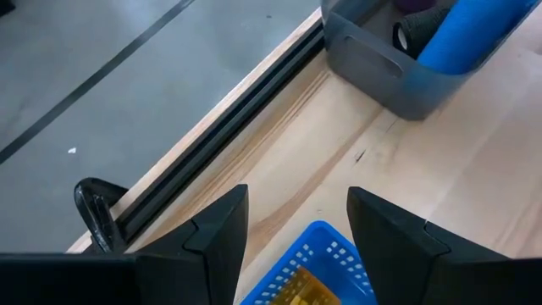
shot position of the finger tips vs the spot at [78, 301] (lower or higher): higher
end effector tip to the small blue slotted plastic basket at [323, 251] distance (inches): 4.9
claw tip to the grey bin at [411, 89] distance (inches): 6.6
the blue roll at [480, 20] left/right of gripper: right
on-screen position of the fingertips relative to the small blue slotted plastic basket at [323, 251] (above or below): above
